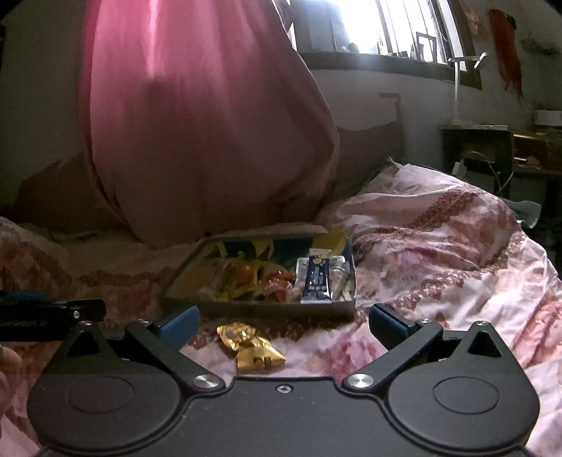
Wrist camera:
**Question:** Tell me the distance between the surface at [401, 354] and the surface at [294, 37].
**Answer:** 43.4 in

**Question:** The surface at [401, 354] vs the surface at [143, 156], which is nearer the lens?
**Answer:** the surface at [401, 354]

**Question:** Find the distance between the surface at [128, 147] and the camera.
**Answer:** 29.0 in

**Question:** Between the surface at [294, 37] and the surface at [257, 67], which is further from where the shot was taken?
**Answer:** the surface at [294, 37]

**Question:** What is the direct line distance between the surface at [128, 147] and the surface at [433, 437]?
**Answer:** 38.0 in

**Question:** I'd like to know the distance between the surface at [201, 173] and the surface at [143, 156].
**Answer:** 8.4 in

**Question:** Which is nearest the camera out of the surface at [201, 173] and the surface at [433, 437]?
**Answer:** the surface at [433, 437]

